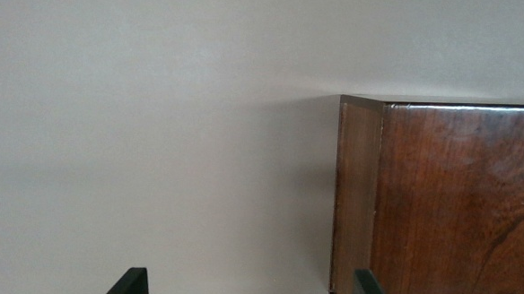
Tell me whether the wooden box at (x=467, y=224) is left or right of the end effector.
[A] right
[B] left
A
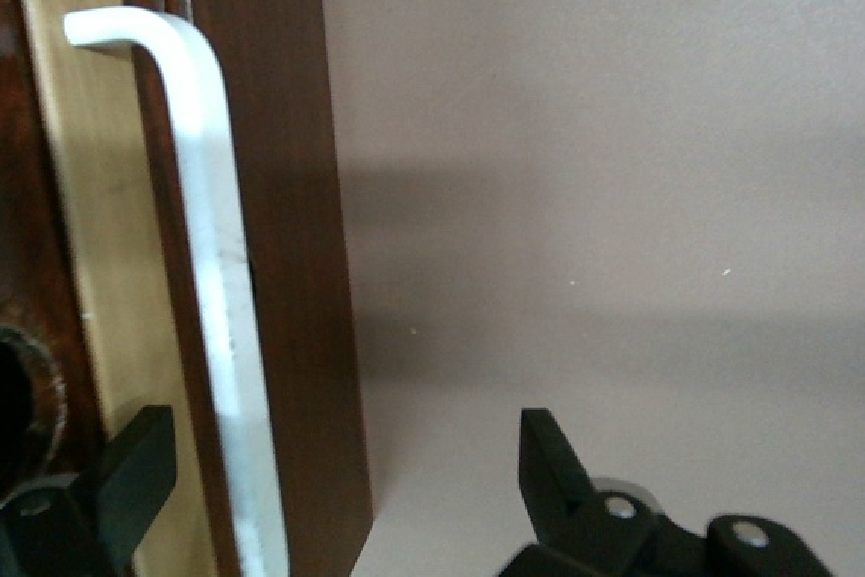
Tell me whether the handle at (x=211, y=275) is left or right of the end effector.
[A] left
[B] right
A
